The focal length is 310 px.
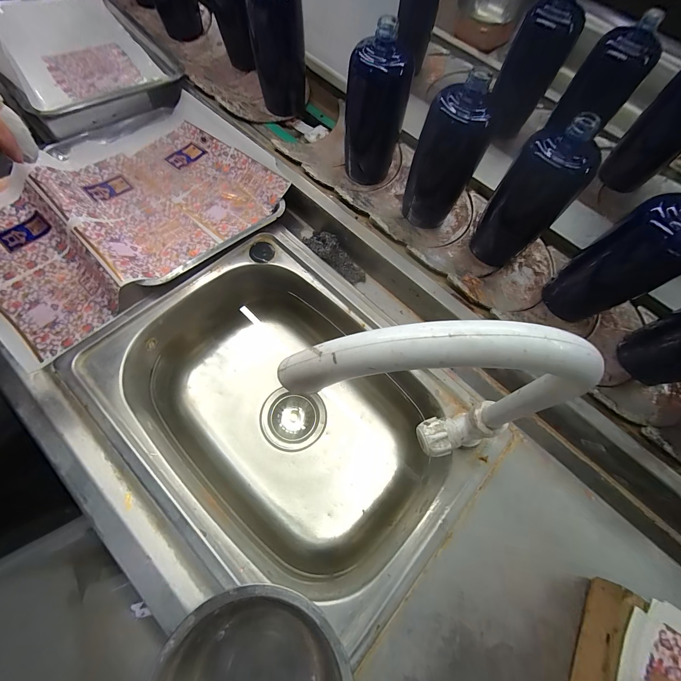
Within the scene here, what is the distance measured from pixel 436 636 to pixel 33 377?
0.542 metres

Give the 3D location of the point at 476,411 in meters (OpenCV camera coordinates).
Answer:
(0.139, 0.072, 0.314)

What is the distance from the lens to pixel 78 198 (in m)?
0.459

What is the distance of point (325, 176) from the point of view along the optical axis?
513 millimetres

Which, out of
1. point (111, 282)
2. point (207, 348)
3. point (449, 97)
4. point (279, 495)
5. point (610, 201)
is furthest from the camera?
point (610, 201)

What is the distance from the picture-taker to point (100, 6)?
0.629 meters

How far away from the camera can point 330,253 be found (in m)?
0.487

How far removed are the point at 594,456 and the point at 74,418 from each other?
0.661 meters

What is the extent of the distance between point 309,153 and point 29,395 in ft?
1.724

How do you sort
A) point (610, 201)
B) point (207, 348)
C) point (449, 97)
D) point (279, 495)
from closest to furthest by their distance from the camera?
point (449, 97), point (279, 495), point (207, 348), point (610, 201)

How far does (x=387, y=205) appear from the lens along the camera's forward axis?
0.501 m

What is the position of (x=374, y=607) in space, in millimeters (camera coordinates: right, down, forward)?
(35, 273, 314)

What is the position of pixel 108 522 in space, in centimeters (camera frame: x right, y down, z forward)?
(-24.6, 19.3, 32.6)

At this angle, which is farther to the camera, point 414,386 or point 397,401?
point 397,401

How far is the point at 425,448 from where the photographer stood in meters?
0.340

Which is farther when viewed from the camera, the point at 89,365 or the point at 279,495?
the point at 279,495

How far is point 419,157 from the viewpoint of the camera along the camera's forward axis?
43.6 centimetres

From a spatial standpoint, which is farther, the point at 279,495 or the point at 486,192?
the point at 486,192

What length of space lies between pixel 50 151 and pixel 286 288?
0.435 metres

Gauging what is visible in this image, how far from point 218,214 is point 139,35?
17.09 inches

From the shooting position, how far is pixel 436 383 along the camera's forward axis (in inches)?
16.52

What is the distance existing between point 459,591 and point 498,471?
0.138 metres

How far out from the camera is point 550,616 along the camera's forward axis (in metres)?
0.332
